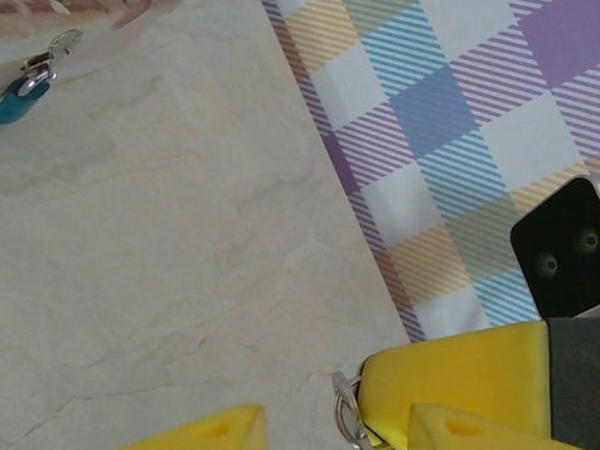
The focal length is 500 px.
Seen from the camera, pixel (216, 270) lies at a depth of 15.0 inches.
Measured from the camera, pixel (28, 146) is 11.9 inches away.
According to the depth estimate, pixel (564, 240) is 6.3 inches from the camera.
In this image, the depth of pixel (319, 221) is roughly 20.9 inches.
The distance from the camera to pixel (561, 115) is 21.5 inches.
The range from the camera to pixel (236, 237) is 16.3 inches.
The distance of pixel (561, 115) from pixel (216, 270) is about 16.8 inches.
